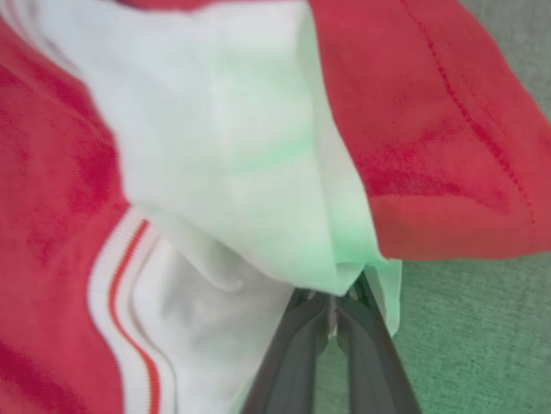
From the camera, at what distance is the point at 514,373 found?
0.270ft

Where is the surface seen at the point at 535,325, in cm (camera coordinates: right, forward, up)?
(7.8, 8.2, -3.6)

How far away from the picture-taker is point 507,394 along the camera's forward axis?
0.08 metres

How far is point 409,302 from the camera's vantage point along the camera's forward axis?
0.10 m

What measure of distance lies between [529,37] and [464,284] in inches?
3.30

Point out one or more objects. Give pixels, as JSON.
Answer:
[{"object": "bunched white fabric", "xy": [226, 164]}]

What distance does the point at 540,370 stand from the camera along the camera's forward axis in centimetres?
8.0

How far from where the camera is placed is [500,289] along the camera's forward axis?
0.284 feet

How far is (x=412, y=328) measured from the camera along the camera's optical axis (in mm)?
94

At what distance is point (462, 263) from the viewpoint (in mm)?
91

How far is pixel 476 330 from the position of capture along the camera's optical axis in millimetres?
87

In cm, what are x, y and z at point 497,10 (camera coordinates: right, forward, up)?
(7.4, 9.9, 6.7)
